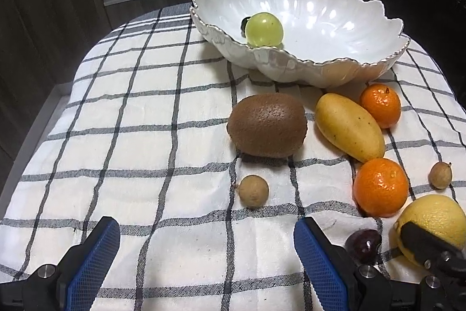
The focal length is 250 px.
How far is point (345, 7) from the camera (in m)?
0.315
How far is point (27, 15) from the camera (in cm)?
72.4
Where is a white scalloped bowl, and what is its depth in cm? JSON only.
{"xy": [339, 39], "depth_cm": 31.5}
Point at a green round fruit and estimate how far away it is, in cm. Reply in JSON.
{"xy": [263, 30], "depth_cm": 27.4}
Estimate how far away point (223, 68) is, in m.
0.298
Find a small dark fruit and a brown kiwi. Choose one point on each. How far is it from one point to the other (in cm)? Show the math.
Small dark fruit: at (362, 245), depth ≈ 13.7 cm
Brown kiwi: at (268, 125), depth ≈ 18.0 cm
Difference in the image plane ≈ 9.9 cm
Depth difference = 18.0 − 13.7 = 4.3 cm
Distance = √(difference in the image plane² + depth difference²) = √(9.9² + 4.3²) = 10.8 cm
